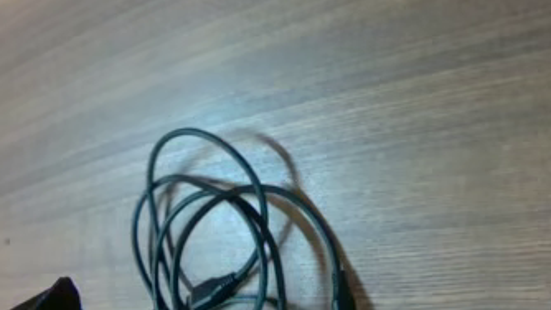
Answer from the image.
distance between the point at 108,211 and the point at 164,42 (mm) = 164
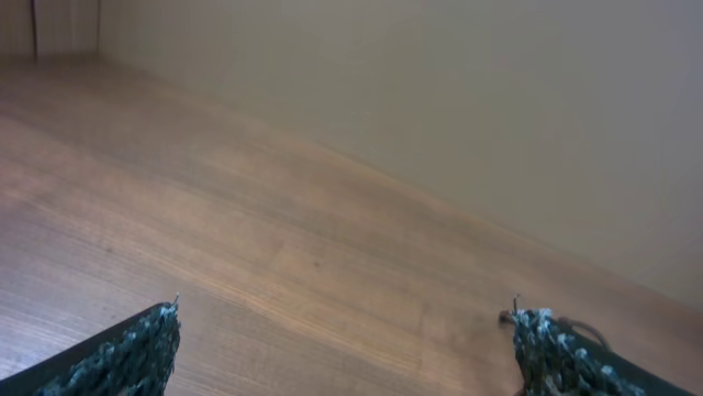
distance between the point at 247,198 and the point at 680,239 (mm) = 699
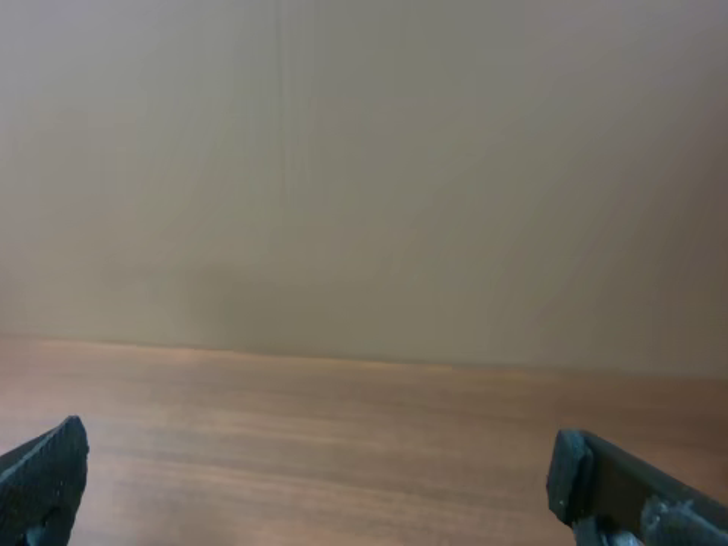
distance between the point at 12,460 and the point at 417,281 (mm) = 578
